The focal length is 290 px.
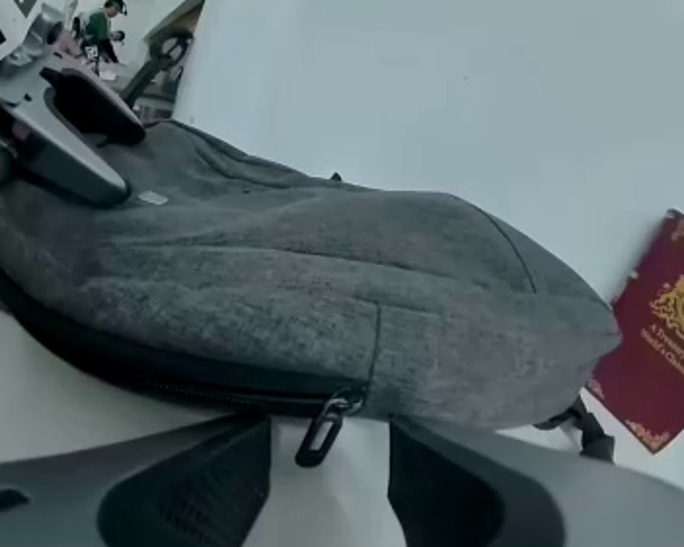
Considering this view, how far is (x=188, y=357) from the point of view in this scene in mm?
96

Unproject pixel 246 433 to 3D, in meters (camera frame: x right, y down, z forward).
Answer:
(-0.027, 0.046, 0.077)

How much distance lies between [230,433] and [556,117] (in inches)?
19.21

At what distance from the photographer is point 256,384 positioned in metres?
0.098

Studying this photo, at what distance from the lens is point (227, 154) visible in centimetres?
31.1

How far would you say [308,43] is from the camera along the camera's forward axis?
0.693m

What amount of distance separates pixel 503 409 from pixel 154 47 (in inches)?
61.09

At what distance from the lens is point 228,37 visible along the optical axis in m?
0.743

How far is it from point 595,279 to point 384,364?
37.5cm

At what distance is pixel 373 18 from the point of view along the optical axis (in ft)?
1.748

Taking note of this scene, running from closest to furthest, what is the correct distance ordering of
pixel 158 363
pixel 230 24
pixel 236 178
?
pixel 158 363, pixel 236 178, pixel 230 24

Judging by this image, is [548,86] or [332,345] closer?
[332,345]

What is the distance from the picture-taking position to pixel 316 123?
2.233 ft

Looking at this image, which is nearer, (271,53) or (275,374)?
(275,374)

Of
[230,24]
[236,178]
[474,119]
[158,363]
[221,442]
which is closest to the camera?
[221,442]

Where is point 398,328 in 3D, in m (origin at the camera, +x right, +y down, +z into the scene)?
(0.021, 0.020, 0.106)

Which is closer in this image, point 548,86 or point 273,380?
point 273,380

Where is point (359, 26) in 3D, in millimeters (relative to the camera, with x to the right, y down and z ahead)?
(48, -574, 562)

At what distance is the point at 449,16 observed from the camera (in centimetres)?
41.5

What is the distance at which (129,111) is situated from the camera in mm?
205

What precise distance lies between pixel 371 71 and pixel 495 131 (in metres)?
0.316

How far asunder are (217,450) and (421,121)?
54.9 cm

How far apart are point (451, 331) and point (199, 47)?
1241mm
